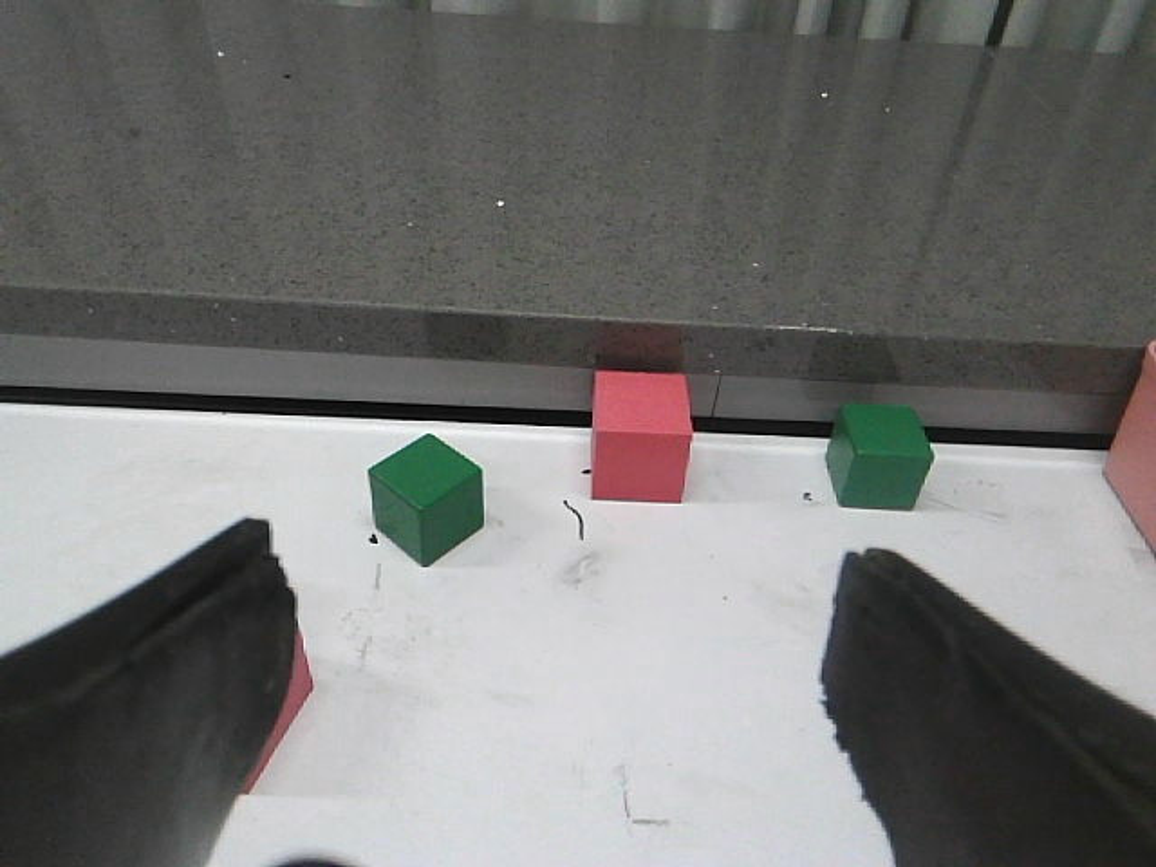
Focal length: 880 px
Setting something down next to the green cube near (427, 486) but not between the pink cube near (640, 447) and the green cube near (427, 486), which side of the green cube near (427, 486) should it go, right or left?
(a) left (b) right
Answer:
(a)
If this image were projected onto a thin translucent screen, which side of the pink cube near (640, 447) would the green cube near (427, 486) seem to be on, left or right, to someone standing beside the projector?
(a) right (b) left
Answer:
(b)
